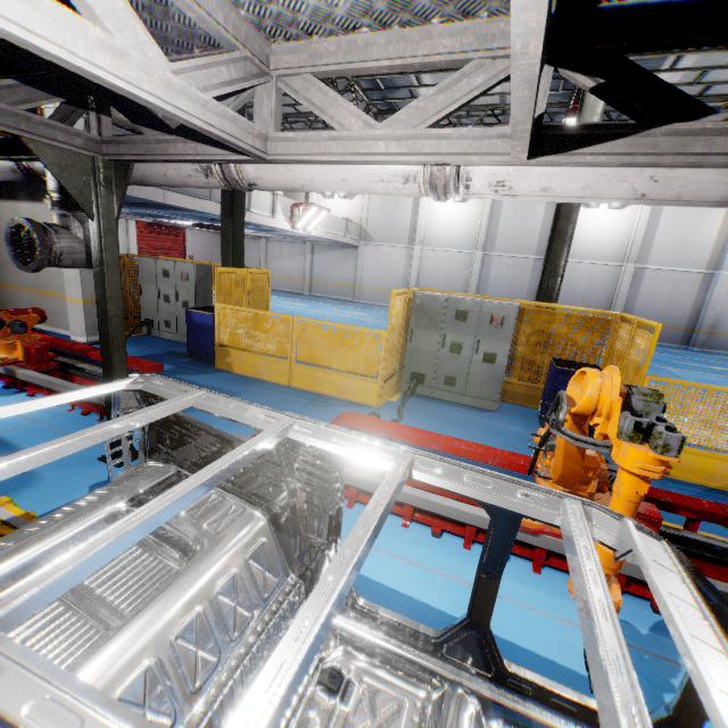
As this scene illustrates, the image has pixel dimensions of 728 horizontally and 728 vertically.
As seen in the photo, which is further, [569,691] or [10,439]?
[10,439]

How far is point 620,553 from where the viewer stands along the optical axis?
1.27 m

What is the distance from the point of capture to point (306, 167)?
3.07m

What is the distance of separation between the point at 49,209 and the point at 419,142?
10.6m

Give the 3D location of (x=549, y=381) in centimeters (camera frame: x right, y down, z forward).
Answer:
(352, 33, 690)

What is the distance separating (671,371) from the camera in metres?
13.4

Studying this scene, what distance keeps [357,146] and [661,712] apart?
3.79m

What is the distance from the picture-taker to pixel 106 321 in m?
4.01

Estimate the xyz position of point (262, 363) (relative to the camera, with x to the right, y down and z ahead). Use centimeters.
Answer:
(-220, -1, 788)

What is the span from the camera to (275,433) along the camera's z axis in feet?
5.59

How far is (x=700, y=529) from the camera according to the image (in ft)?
14.3

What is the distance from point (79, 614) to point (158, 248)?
2716 cm

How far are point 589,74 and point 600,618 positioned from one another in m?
2.82

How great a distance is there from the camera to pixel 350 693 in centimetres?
204

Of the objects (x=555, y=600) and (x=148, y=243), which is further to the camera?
(x=148, y=243)

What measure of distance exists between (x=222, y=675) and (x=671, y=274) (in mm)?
25345

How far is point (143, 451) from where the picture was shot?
266 cm

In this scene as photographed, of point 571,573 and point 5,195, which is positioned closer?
point 571,573

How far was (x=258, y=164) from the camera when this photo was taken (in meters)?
3.22

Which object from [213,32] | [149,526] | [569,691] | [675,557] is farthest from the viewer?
[213,32]

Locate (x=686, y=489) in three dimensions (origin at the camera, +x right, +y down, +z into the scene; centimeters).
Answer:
(463, 181, 523)

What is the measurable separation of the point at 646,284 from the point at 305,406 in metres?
21.7

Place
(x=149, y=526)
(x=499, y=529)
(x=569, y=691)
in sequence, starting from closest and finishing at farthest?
(x=149, y=526) → (x=499, y=529) → (x=569, y=691)
